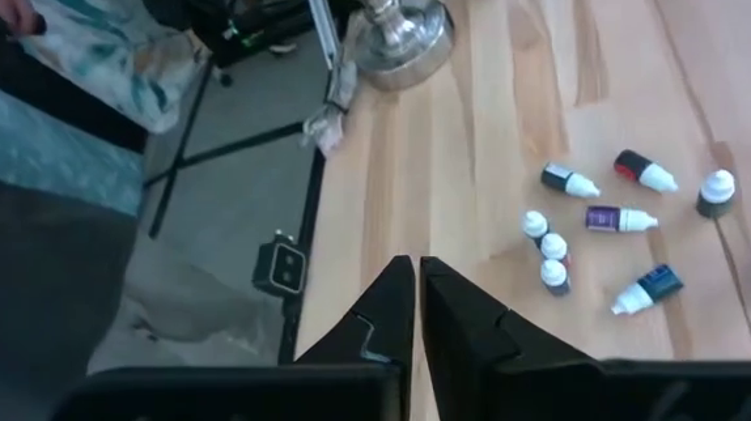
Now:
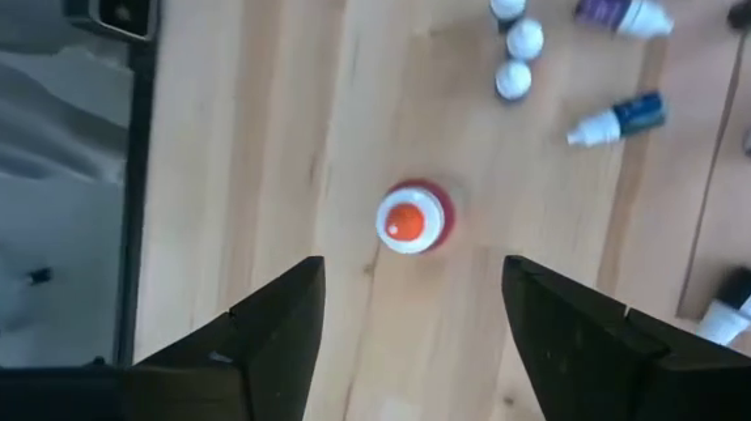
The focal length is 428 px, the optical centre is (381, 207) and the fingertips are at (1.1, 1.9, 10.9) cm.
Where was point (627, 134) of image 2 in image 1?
[660, 299]
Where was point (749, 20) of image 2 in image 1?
[710, 209]
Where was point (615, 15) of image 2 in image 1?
[612, 218]
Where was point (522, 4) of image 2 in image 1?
[545, 226]
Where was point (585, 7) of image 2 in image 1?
[590, 219]
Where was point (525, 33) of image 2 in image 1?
[550, 241]
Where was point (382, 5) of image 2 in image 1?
[455, 246]
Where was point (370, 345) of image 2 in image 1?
out of view
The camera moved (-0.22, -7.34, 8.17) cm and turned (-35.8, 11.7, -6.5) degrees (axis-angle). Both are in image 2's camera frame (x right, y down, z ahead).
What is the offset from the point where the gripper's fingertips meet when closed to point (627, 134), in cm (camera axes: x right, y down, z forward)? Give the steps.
In image 1: (660, 299)
Lens distortion: small
With the camera's turn undone = (660, 299) rotated by (35.8, -11.7, 6.5) degrees = (560, 50)
Parallax in y = 50 - 134 = -84 px
Pixels from centre = 50 - 207 = -157 px
Depth = (focal length · move down - pixels from centre · move ahead) / parallax = (428 · (-7.34) - (-157) · 8.17) / (-84) = (-3141.52 - (-1282.69)) / (-84) = -1858.83 / (-84) = 22.1 cm
Right of the camera ≈ 12.9 cm
Down from the camera ≈ -3.8 cm
From the fingertips = (right, down, depth) - fingertips = (12.9, -3.8, 22.1) - (1.1, 1.9, 10.9) = (11.8, -5.7, 11.2) cm
Is that point where the fingertips would close? no
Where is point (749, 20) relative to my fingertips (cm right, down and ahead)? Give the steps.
In image 1: (710, 209)
Lens distortion: small
With the camera's turn undone = (710, 209) rotated by (35.8, -11.7, 6.5) degrees = (643, -38)
Parallax in x = 643 - 749 = -106 px
Pixels from centre = 643 - 381 = 262 px
Depth = (focal length · move right - pixels from centre · move ahead) / parallax = (428 · (-0.22) - 262 · 8.17) / (-106) = (-94.16 - 2140.54) / (-106) = -2234.7 / (-106) = 21.1 cm
Right of the camera ≈ 18.4 cm
Down from the camera ≈ -9.3 cm
From the fingertips = (right, down, depth) - fingertips = (18.4, -9.3, 21.1) - (1.1, 1.9, 10.9) = (17.3, -11.2, 10.2) cm
Is that point where the fingertips would close? no
